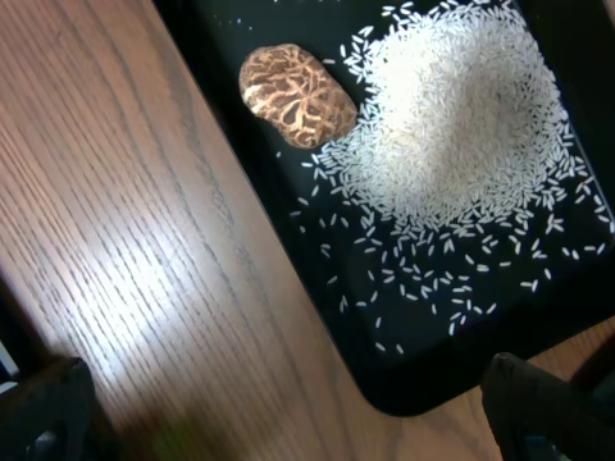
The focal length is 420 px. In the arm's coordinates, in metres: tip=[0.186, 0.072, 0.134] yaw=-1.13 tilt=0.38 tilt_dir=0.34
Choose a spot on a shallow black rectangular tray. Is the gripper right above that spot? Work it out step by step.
Shallow black rectangular tray: pixel (218, 27)
Going straight down, the gripper lands at: (276, 270)
Gap right in the picture ≈ -0.034 m
Gap up in the picture ≈ 0.135 m
Picture right, in the arm's axes = (cos(yaw), sin(yaw)) = (cos(-1.13), sin(-1.13)) = (0.427, -0.904)
Picture up, in the arm's axes = (-sin(yaw), cos(yaw)) = (0.904, 0.427)
Move = gap right × picture right + gap up × picture up = -0.034 × (0.427, -0.904) + 0.135 × (0.904, 0.427) = (0.108, 0.088) m
Target = tip + move = (0.186, 0.072) + (0.108, 0.088) = (0.294, 0.160) m
Distance to move = √(0.108² + 0.088²) = 0.139 m
Lined up (within 0.02 m)? 0.139 ≥ 0.02, so no
